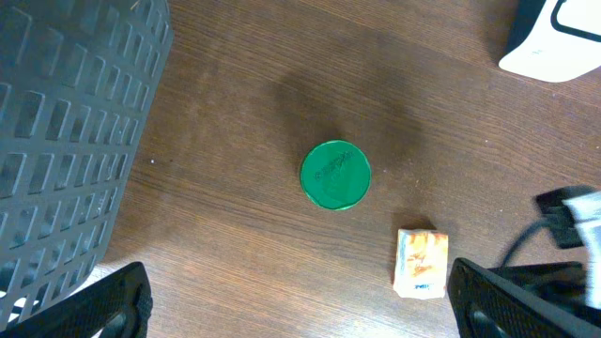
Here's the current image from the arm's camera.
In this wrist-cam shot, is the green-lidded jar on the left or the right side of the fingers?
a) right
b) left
a
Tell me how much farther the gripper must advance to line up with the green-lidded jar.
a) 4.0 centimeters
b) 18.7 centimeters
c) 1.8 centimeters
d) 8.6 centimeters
b
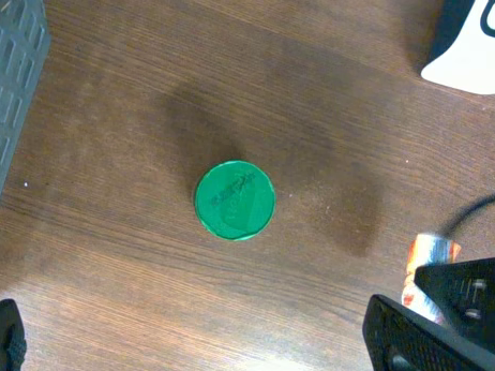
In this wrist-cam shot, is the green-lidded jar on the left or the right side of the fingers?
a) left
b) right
b
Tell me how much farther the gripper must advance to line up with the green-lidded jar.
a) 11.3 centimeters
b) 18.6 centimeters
b
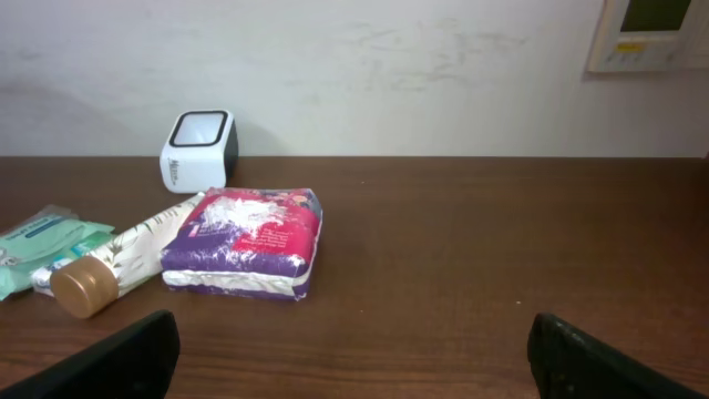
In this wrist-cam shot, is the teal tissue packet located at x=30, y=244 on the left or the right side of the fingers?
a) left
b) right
a
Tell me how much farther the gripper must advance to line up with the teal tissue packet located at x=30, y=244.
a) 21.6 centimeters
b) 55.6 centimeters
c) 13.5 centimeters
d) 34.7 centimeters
a
